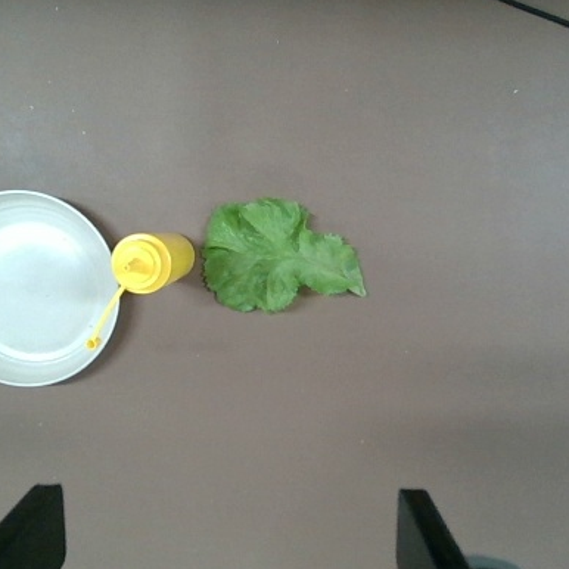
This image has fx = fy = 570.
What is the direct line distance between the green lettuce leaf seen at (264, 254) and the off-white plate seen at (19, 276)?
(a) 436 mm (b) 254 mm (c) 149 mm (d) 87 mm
(b)
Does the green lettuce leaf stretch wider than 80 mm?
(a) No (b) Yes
(b)
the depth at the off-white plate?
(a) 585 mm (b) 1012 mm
(a)
